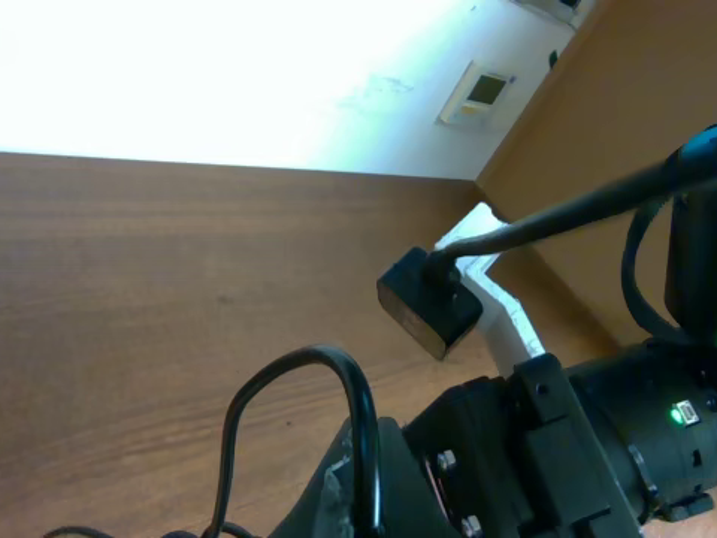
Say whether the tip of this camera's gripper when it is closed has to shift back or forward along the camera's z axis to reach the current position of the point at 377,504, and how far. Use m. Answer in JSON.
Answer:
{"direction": "back", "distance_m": 0.032}

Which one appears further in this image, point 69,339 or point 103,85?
point 103,85

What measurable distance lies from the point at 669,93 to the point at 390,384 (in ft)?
2.314

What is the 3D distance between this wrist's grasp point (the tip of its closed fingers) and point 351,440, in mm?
16

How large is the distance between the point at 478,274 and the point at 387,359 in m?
0.448

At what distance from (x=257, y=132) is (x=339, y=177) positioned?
19.0 cm

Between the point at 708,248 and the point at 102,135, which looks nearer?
the point at 708,248

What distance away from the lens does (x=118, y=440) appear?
1.379ft

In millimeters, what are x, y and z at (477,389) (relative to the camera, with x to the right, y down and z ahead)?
(40, 40, 161)

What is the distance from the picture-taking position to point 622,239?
890mm

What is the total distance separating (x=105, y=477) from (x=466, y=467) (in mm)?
357

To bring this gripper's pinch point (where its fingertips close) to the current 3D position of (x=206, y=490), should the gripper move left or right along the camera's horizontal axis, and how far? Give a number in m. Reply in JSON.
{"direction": "left", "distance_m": 0.133}

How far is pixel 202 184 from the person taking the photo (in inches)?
27.77

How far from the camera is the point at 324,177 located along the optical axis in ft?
2.836

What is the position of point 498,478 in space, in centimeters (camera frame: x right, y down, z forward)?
(4.3, 6.5, 14.7)

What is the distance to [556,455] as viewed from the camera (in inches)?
5.44

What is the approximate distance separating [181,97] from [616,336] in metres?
0.851

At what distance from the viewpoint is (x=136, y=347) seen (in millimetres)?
488

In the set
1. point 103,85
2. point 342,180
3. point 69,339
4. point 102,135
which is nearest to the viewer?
point 69,339

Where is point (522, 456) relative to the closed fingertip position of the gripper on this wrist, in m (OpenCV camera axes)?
(0.046, 0.023, 0.049)

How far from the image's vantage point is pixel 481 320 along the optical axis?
18.6 cm

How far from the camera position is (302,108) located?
75.3 centimetres

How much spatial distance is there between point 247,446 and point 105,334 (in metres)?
0.177

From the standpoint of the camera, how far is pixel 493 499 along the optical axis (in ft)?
0.475

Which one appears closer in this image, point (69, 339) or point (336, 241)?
point (69, 339)

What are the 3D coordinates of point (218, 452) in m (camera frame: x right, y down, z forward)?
(-0.128, 0.168, 0.449)

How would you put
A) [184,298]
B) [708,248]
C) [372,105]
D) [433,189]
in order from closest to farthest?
[708,248] < [184,298] < [372,105] < [433,189]
